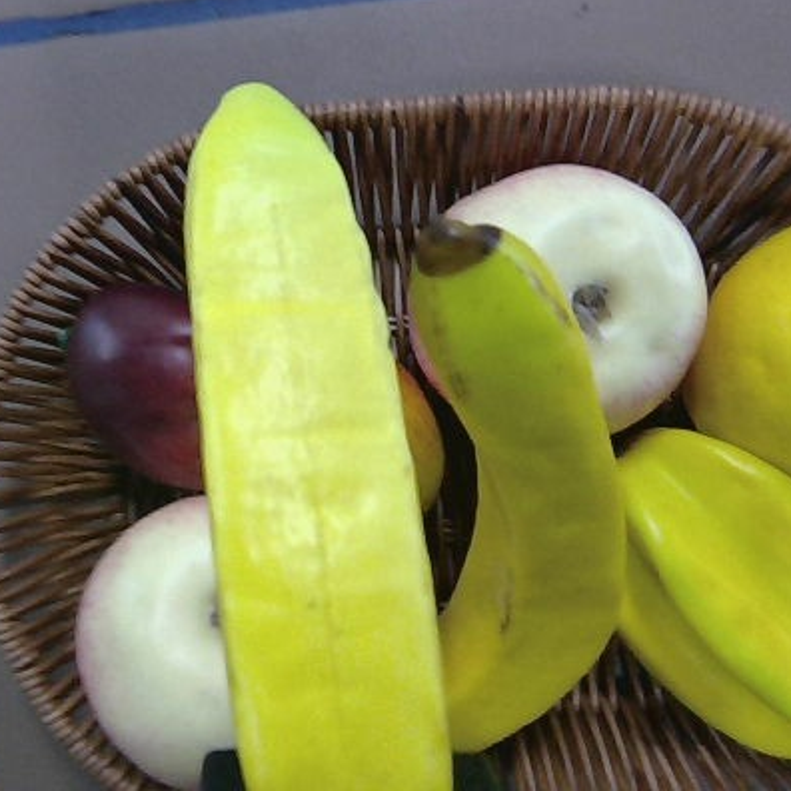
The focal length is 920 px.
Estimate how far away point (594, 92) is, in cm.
27.6
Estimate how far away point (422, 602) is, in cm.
11.1
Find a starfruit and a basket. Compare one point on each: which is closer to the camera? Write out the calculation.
Starfruit: pixel (752, 590), depth ≈ 24.2 cm
Basket: pixel (50, 372), depth ≈ 30.1 cm
Depths: 24.2 < 30.1
Closer to the camera: starfruit
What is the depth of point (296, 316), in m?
0.12
